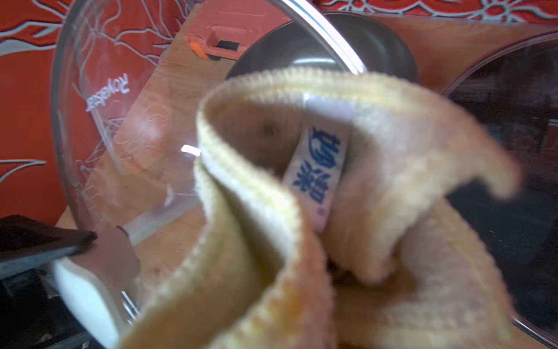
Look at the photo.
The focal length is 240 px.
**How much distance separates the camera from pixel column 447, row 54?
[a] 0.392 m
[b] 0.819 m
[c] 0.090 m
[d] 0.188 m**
[a]

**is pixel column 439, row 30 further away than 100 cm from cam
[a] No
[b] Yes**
[a]

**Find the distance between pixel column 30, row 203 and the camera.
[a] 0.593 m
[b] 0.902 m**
[a]

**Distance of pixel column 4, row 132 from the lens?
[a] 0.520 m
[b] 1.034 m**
[a]

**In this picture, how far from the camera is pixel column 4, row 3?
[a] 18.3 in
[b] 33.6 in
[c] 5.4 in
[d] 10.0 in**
[a]

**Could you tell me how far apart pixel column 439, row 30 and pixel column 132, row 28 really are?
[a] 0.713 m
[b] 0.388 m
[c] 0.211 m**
[a]

